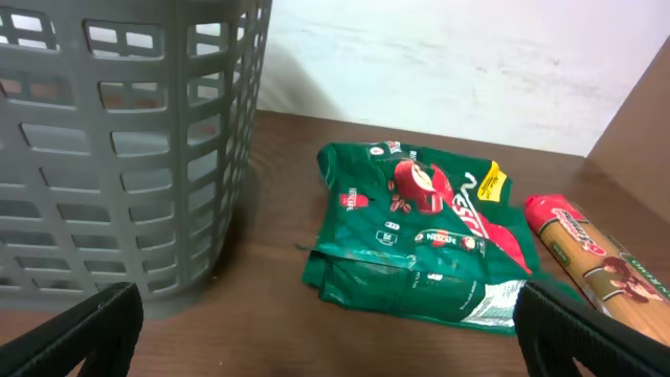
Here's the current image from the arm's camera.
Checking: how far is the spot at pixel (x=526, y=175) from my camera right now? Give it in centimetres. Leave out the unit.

56.3

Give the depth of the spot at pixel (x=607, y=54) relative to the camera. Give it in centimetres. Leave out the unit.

56.4

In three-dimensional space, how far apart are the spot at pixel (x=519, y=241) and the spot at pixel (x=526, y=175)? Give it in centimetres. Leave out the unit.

26.8

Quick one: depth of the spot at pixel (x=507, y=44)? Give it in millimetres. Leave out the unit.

554

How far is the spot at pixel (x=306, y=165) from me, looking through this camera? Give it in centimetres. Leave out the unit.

48.0

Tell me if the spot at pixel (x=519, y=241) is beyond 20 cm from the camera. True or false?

true

